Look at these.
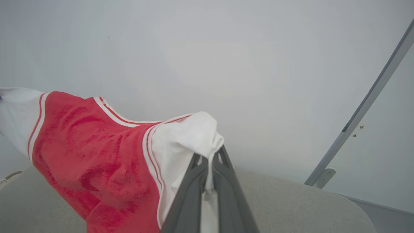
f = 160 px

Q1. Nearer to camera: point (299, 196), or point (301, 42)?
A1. Point (301, 42).

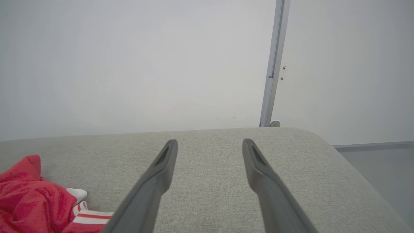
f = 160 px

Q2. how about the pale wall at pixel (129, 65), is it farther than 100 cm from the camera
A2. No.

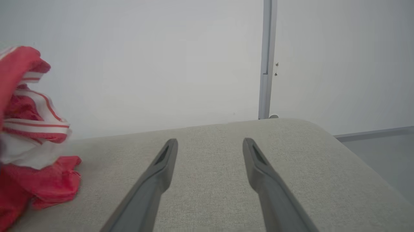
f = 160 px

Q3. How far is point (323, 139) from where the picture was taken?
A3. 38.2 cm.

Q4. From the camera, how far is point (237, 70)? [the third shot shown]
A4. 58.0 cm.

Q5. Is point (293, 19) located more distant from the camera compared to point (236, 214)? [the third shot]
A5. Yes.

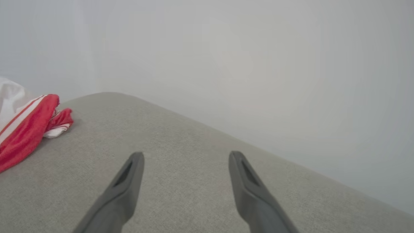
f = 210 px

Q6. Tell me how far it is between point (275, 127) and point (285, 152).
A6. 6.7 cm.

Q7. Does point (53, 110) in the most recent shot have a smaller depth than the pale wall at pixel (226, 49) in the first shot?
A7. Yes.

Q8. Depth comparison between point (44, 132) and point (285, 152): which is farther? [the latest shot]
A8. Point (285, 152).

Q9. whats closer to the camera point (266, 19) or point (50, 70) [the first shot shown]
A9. Point (266, 19).

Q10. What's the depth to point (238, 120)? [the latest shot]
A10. 56.6 cm.

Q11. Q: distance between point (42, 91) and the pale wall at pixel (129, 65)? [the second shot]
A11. 33.2 cm.

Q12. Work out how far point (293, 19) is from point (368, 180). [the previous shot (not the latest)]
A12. 55.8 cm.

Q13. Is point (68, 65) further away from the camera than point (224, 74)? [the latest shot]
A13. Yes.

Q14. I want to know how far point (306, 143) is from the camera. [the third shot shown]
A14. 36.9 cm.

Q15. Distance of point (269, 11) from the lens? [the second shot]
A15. 45.7 cm.

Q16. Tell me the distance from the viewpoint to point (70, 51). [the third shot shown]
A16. 51.9 cm.

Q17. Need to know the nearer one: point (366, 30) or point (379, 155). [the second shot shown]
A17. Point (366, 30).

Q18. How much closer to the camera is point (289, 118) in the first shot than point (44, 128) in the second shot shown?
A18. 9.8 cm.

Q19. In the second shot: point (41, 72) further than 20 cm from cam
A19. Yes.

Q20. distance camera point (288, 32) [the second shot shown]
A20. 53.6 cm.

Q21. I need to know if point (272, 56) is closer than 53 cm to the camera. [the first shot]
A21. Yes.

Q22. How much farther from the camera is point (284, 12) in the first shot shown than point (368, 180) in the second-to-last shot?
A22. 9.0 cm.

